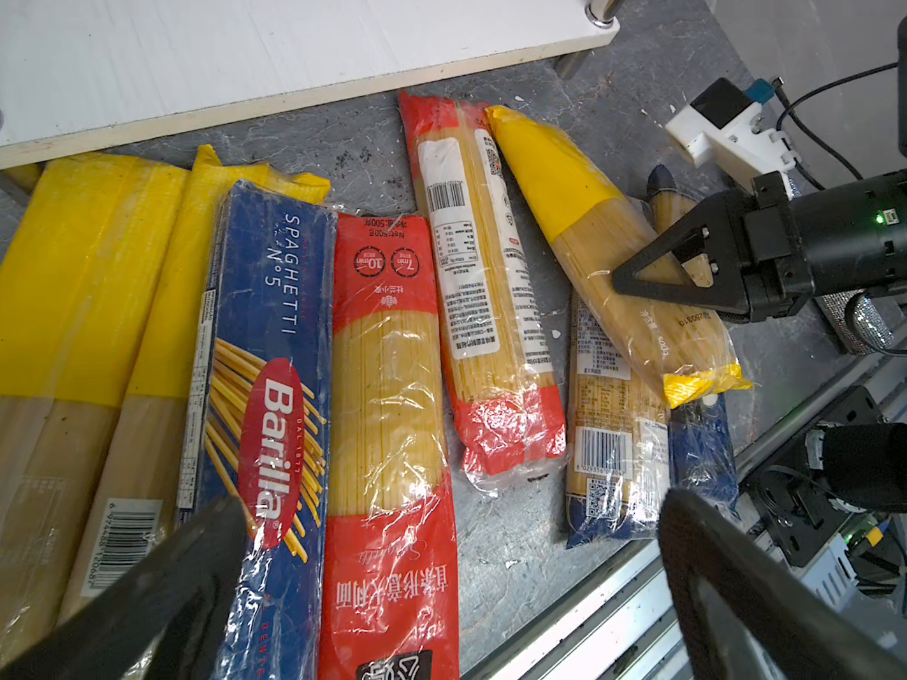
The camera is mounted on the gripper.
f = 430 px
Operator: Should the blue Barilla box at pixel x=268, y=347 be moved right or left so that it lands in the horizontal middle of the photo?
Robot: right
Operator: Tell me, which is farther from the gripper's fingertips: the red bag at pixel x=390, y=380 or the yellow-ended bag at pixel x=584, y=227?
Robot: the yellow-ended bag
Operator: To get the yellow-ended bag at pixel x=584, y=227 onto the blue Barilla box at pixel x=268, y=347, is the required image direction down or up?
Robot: down
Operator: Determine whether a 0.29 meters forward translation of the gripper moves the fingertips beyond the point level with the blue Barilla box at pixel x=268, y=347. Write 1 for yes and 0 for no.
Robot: 1
